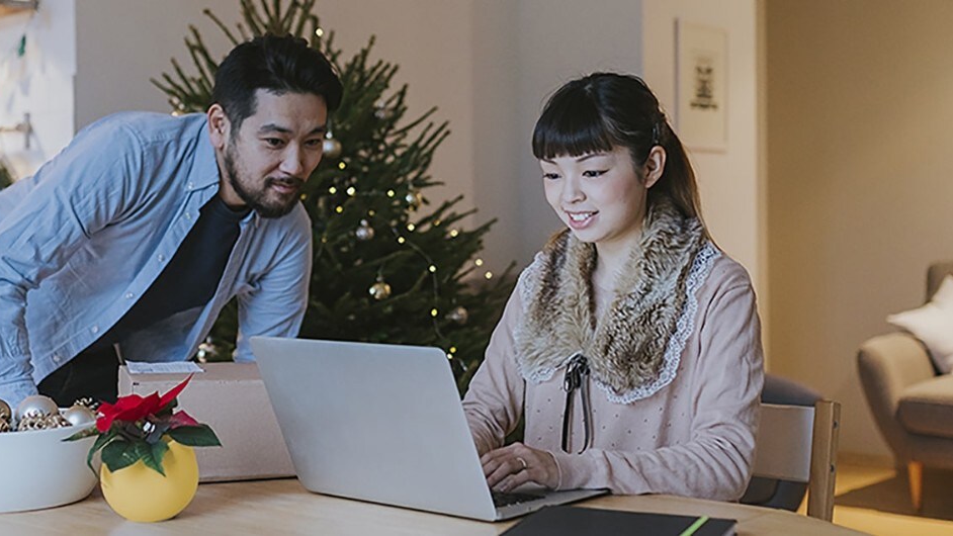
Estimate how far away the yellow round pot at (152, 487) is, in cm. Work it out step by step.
Edge pixels: (99, 481), (198, 481)
Real span ≈ 10.0 cm
Span in the image = 198 - 99 = 99 px
Focal length ≈ 1390 px
Distance from the camera = focal length * real span / span in the image = 1390 * 10.0 / 99 = 140.4 cm
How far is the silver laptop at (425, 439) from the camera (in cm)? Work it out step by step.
Edge pixels: (282, 439), (608, 492)
Real span ≈ 34.3 cm
Span in the image = sqrt((608 - 282)^2 + (492 - 439)^2) = 330 px
Distance from the camera = focal length * real span / span in the image = 1390 * 34.3 / 330 = 144.5 cm
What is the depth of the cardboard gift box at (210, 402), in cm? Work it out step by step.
Edge pixels: (120, 369), (295, 474)
Real span ≈ 24.3 cm
Span in the image = sqrt((295 - 120)^2 + (474 - 369)^2) = 204 px
Distance from the camera = focal length * real span / span in the image = 1390 * 24.3 / 204 = 165.6 cm
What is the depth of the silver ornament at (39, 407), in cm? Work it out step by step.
Edge pixels: (14, 411), (57, 405)
Real span ≈ 4.6 cm
Span in the image = sqrt((57 - 14)^2 + (411 - 405)^2) = 43 px
Distance from the camera = focal length * real span / span in the image = 1390 * 4.6 / 43 = 148.7 cm
